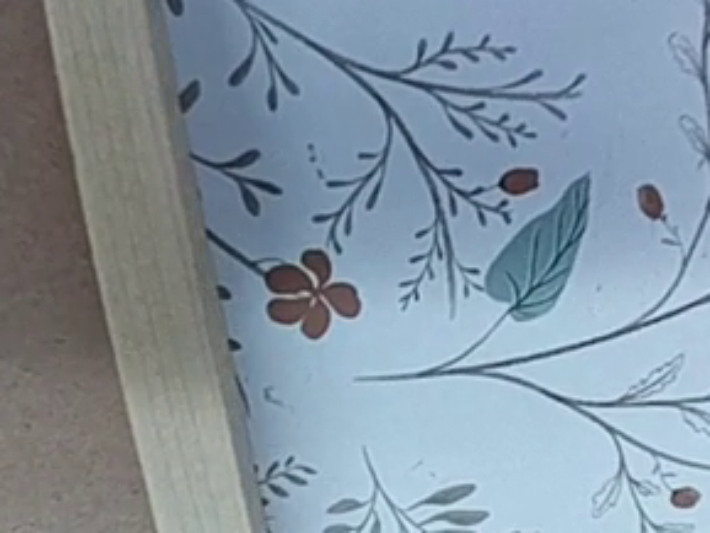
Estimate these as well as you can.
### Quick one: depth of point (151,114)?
approximately 0.147 meters

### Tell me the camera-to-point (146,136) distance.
approximately 0.148 meters

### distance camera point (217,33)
approximately 0.163 meters

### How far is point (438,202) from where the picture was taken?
approximately 0.172 meters

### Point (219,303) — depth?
approximately 0.168 meters

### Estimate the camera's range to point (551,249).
approximately 0.175 meters

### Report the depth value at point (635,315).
approximately 0.179 meters

